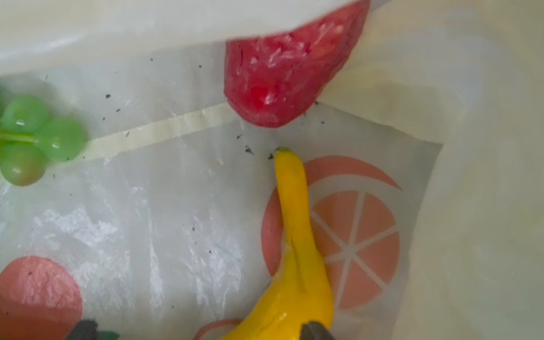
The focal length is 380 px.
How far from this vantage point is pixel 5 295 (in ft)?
0.539

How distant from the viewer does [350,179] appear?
174 millimetres

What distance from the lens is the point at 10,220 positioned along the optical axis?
6.40 inches

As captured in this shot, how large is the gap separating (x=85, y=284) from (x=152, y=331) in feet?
0.119

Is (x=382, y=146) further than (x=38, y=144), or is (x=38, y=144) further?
(x=382, y=146)

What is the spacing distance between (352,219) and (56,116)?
13.9 cm

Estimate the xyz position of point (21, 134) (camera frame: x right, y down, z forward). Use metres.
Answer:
(-0.106, -0.013, 0.144)

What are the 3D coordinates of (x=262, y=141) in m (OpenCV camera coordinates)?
(-0.005, -0.012, 0.171)

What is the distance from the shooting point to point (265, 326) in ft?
0.483

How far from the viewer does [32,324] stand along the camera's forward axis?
0.545 ft

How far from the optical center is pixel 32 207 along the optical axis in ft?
0.535

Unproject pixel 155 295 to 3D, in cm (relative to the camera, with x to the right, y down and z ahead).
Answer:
(-5.3, 5.2, 17.1)

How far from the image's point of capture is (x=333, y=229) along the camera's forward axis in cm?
17.4

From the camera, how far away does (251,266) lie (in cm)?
17.4

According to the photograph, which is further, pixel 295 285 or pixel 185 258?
pixel 185 258

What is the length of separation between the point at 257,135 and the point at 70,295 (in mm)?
110

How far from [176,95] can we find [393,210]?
10.5 cm

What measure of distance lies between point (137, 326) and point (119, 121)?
0.086m

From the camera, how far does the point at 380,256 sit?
176 mm

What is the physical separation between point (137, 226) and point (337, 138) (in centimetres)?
9.7
